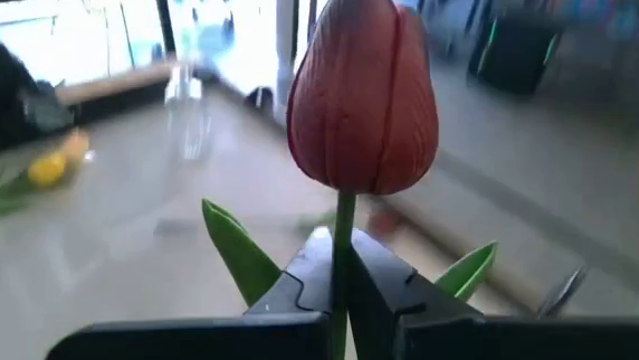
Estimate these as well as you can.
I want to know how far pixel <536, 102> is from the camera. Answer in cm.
It's 269.5 cm away.

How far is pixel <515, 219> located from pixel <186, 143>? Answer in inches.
Close to 66.6 in.

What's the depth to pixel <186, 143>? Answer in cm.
59.3 cm.

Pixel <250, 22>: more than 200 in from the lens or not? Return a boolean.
False

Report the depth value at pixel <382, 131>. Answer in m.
0.083 m.

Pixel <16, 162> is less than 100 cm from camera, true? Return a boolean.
True

